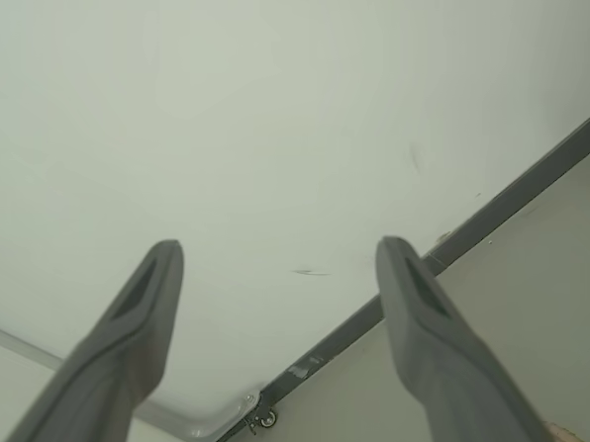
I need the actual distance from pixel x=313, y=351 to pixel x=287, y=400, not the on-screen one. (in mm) 145 mm
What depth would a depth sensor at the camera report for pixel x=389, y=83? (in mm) 711 mm
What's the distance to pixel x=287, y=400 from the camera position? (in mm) 1031 mm
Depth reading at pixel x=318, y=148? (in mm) 759 mm
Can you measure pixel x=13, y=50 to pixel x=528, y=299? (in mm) 799 mm
